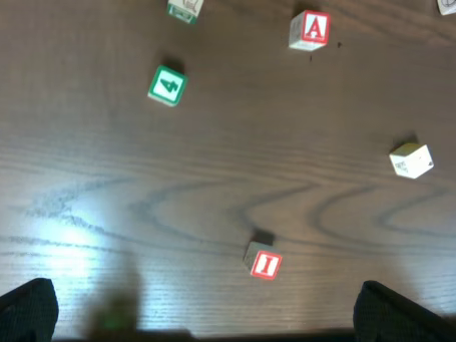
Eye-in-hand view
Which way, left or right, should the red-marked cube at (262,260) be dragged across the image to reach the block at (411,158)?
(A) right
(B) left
A

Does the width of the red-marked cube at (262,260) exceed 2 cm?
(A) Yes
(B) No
A

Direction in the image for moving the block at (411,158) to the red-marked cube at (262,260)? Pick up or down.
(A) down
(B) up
A

